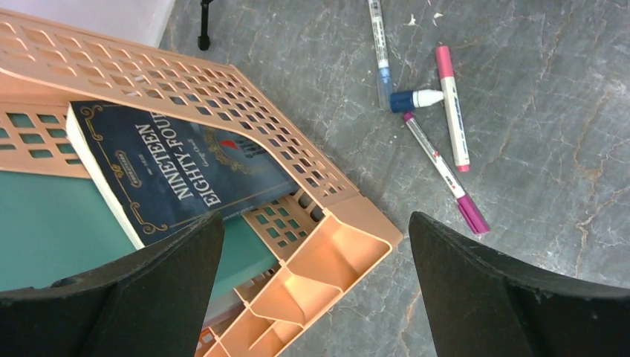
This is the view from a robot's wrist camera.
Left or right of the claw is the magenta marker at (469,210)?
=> right
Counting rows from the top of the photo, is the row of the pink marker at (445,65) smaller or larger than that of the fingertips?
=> smaller
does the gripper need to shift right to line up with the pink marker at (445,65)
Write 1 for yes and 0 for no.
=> 1
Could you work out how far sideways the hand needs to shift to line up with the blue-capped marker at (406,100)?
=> right by 8.9 centimeters
